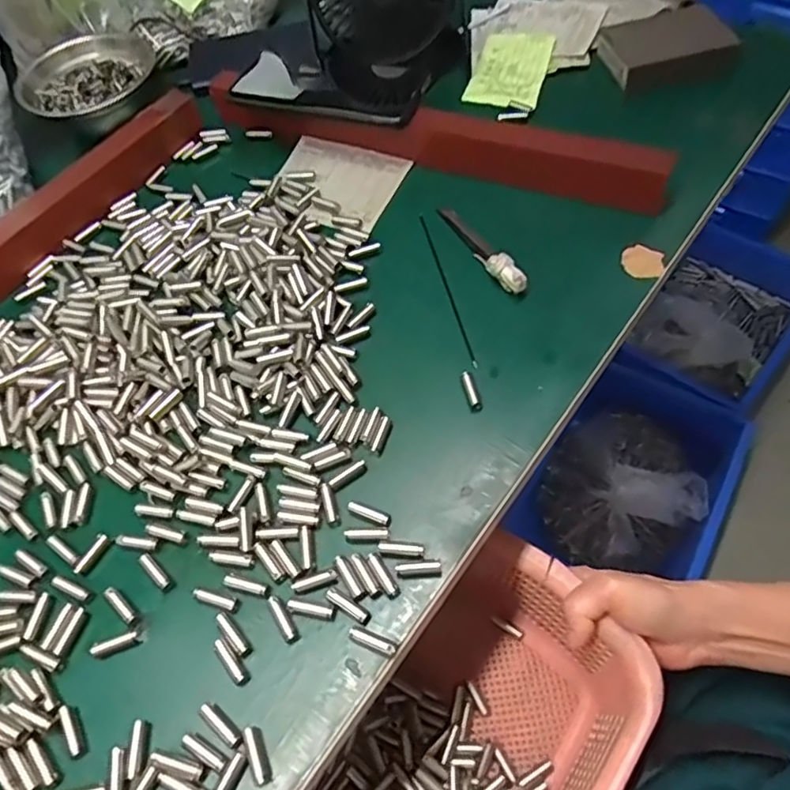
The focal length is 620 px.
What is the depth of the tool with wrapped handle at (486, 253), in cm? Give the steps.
Opposite edges: (445, 208), (524, 293)
Physical span ≈ 8.5 cm
Apparent span = √((524 - 445)² + (293 - 208)²) = 116 px
Depth = focal length · physical span / apparent span = 620 · 8.5 / 116 = 45.4 cm
